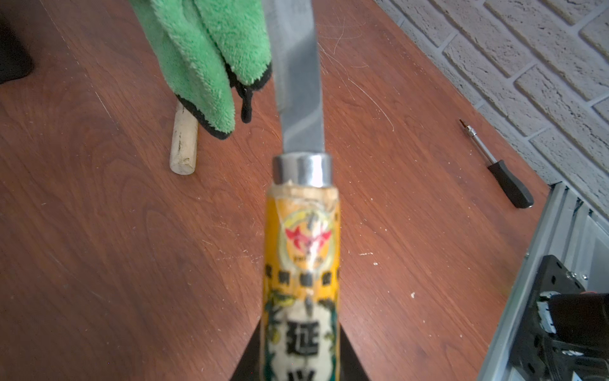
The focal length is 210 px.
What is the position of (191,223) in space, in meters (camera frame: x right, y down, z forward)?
(-0.108, 0.025, 0.214)

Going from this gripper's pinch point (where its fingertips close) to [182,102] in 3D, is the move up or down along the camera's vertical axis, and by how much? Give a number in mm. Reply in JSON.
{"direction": "up", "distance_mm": 111}

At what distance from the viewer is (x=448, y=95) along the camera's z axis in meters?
0.450

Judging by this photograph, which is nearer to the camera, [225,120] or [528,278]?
[225,120]

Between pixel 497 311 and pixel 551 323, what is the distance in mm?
63

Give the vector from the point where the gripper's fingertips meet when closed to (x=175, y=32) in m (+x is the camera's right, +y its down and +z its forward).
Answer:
(-0.062, -0.127, 0.011)

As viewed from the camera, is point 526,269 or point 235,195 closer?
point 235,195

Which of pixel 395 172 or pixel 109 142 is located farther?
pixel 395 172

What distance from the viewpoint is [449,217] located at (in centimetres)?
31.9

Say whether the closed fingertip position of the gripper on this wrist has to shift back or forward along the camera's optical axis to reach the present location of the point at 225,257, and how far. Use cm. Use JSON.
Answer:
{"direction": "forward", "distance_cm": 11.6}

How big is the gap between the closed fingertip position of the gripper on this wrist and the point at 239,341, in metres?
0.129

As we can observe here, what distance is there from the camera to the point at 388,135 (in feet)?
1.139

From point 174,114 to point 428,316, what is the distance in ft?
1.221

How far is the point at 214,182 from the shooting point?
0.236m

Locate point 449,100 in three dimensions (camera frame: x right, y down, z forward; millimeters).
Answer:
(311, -187, 444)

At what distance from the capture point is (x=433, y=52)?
20.14 inches

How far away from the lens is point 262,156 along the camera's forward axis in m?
0.265

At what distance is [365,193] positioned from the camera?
29.1 cm

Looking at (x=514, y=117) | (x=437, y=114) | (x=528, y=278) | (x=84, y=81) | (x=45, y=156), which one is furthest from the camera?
(x=514, y=117)

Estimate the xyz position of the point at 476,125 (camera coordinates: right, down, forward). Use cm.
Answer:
(36.2, -13.6, 43.7)

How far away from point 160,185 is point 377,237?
0.829 feet

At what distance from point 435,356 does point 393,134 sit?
284 mm

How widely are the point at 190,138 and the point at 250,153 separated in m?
0.067

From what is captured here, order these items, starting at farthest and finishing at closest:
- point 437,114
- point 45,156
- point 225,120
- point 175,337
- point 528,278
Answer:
point 437,114
point 528,278
point 45,156
point 175,337
point 225,120

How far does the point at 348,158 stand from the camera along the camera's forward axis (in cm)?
30.5

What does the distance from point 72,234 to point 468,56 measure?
0.711 metres

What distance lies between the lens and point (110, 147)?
0.220 metres
